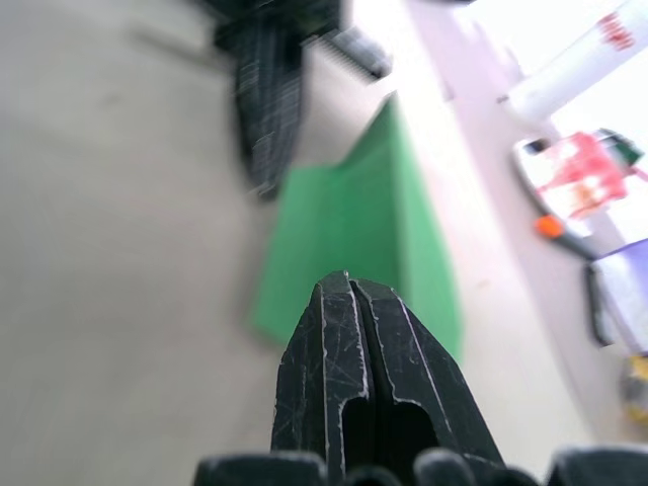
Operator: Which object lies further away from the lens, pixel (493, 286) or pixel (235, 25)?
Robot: pixel (493, 286)
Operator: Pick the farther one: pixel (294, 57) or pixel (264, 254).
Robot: pixel (294, 57)
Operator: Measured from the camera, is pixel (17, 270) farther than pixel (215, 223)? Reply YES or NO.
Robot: NO
